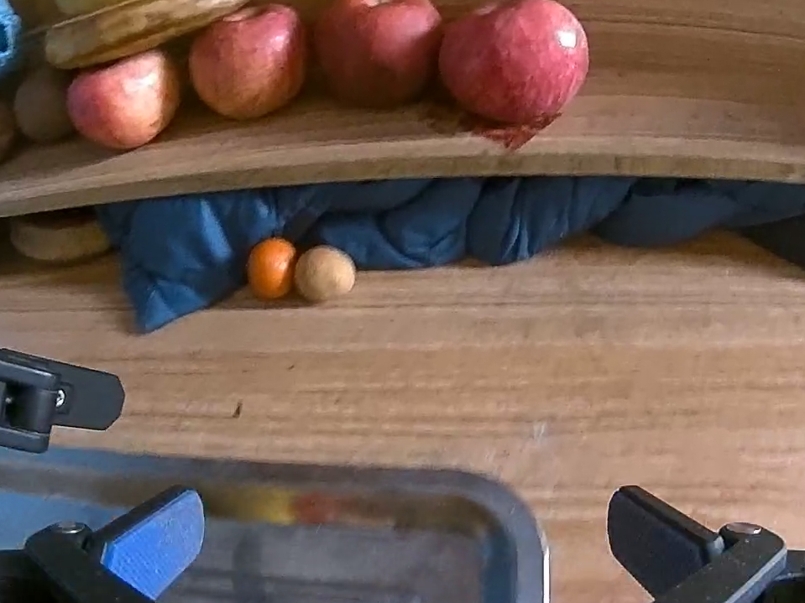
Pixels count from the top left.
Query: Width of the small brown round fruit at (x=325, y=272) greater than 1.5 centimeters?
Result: yes
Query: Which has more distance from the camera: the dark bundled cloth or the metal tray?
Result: the dark bundled cloth
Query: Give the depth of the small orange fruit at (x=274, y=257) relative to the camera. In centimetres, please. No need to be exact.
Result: ~30 centimeters
